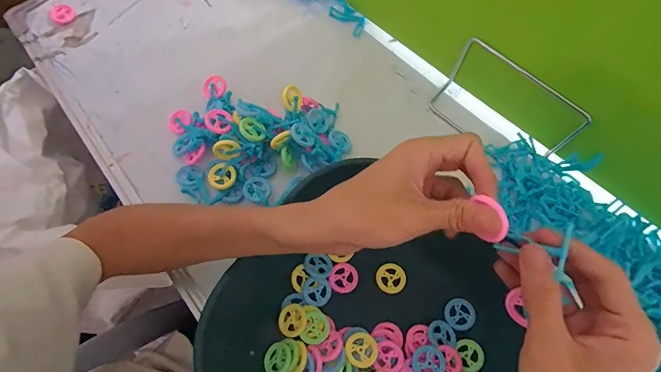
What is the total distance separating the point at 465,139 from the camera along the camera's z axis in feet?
0.800

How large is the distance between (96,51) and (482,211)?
519mm

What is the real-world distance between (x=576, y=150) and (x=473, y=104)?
130mm

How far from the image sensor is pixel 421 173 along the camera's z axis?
241 millimetres

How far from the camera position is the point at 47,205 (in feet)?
1.402

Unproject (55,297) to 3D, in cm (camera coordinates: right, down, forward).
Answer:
(-19.7, 8.0, 27.7)

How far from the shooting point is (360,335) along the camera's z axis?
0.359 metres

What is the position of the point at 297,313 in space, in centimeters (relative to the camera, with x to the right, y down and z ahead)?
(-3.1, 12.2, 37.0)

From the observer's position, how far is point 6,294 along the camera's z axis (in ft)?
0.847

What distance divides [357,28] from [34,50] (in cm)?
42.0

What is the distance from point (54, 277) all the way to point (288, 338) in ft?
0.642

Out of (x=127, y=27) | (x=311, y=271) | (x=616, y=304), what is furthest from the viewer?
(x=127, y=27)

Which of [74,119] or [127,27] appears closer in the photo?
[74,119]

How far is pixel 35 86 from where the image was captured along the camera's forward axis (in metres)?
0.499

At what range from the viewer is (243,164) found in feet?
1.392

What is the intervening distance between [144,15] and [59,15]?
107 millimetres

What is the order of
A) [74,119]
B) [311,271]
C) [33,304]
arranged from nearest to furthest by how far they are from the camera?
[33,304], [311,271], [74,119]

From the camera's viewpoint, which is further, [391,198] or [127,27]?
[127,27]

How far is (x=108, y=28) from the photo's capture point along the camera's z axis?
517 mm

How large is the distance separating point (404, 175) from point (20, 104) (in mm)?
512

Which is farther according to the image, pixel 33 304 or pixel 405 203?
pixel 33 304

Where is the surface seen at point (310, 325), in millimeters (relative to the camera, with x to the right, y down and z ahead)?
(-19, 132, 365)

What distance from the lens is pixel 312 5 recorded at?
537 mm
